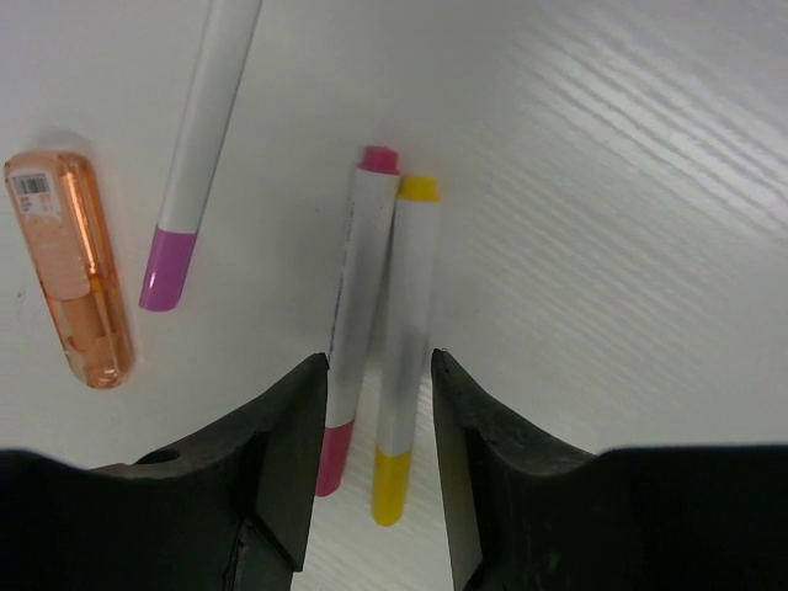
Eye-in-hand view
Would the magenta-capped pen at <198, 148> appear on the left or right if this photo were shown unmirrored?
Left
Seen from the camera, is the motion right or left when the hand shifts sideways from where the magenta-capped pen at <198, 148> is to where the pink-capped pen at <355, 297> is?
Right
If y increases upward from the bottom of the image, is the y of the yellow-capped pen at <406, 309> minus the y of the magenta-capped pen at <198, 148> positive or negative?
Negative
